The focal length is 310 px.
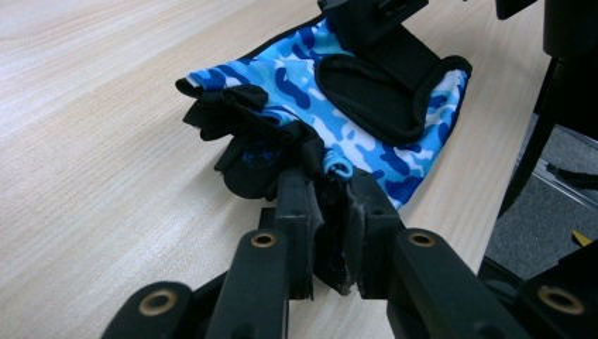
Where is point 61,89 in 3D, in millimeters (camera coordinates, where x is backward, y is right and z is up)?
(-141, -111, 37)

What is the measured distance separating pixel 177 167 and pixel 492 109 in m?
0.192

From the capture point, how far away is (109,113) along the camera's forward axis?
0.140m

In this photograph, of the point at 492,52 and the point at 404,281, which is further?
the point at 492,52

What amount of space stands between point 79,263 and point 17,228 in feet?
0.087

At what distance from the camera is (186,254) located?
11.5cm

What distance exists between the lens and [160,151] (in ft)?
0.443

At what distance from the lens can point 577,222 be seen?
107.1 centimetres

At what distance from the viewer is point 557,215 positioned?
3.514 ft

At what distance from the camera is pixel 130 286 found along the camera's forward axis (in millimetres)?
106

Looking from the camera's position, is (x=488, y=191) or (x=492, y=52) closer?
(x=488, y=191)

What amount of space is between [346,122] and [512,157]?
119 millimetres

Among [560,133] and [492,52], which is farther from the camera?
[560,133]

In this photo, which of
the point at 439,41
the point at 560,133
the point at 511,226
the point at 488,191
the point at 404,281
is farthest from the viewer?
the point at 560,133

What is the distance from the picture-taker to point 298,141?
0.096 metres

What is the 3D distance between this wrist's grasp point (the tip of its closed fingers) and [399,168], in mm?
32

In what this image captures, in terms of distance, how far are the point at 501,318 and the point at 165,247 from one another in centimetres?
10.7

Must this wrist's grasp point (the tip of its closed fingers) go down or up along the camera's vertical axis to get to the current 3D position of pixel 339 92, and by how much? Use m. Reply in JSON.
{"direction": "up", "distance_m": 0.039}

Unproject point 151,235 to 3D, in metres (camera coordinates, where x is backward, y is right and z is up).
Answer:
(-0.116, -0.056, -0.025)

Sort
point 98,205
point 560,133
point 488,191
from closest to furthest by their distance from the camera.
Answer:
point 98,205, point 488,191, point 560,133

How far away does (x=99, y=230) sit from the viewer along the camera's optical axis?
0.373 ft

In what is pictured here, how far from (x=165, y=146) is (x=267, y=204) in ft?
0.175

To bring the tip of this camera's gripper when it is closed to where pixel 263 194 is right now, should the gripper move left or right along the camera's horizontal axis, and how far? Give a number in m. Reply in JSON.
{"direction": "left", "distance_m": 0.021}

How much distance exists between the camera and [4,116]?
129mm

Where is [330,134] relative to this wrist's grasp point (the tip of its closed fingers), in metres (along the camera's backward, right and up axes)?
(-0.005, 0.003, 0.021)

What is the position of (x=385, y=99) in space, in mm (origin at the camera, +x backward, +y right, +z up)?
(-132, 37, 30)

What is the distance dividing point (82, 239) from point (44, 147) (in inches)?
1.80
